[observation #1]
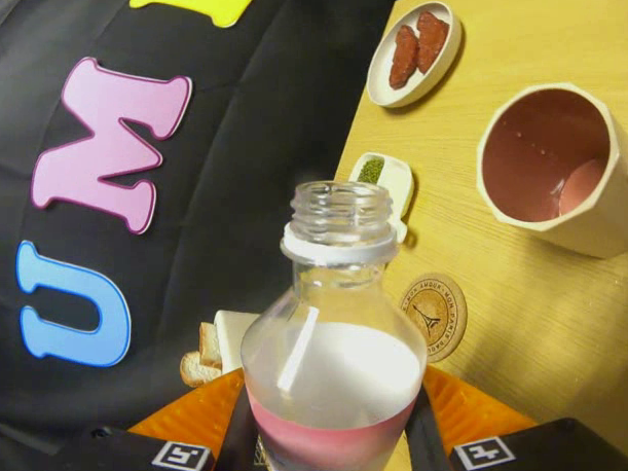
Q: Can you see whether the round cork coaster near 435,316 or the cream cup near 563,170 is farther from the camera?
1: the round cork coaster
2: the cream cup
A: 1
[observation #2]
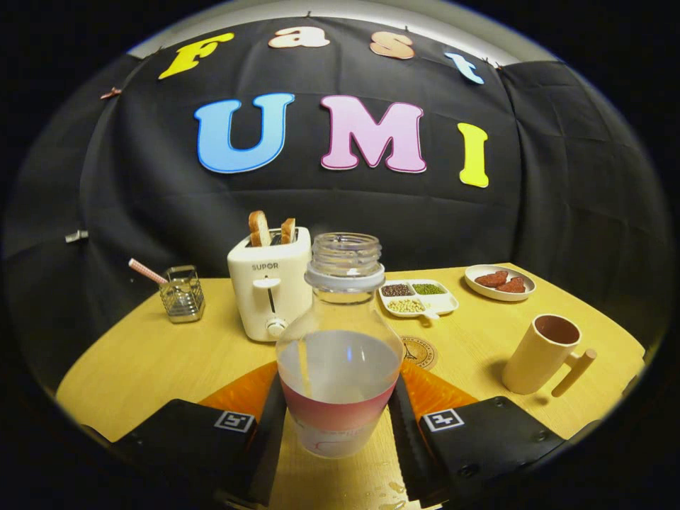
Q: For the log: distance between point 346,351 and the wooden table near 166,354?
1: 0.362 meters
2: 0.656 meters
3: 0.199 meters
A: 1
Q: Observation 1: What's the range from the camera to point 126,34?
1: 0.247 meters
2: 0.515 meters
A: 2
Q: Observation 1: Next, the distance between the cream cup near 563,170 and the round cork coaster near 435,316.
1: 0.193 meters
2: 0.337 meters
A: 1
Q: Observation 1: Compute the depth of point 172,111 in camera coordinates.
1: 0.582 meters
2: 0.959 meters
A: 1
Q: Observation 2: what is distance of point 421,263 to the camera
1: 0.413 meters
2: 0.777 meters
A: 2
